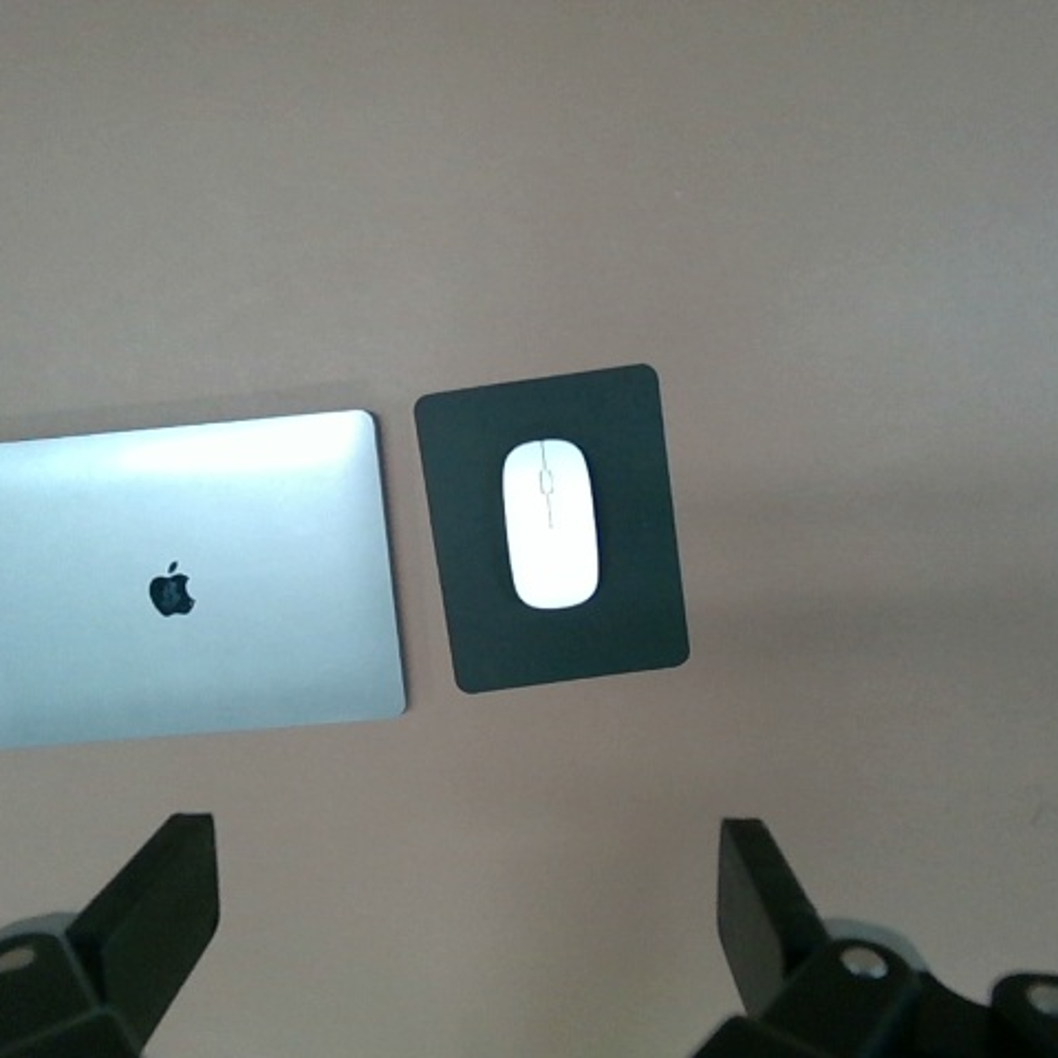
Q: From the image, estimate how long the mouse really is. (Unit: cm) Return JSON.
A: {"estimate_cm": 11.3}
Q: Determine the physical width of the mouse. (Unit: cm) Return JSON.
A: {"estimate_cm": 5.8}
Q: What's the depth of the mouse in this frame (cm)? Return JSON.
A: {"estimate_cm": 56.4}
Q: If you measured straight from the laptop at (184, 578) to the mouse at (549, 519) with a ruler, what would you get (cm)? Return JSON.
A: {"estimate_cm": 25.2}
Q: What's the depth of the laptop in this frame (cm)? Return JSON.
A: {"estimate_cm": 58.1}
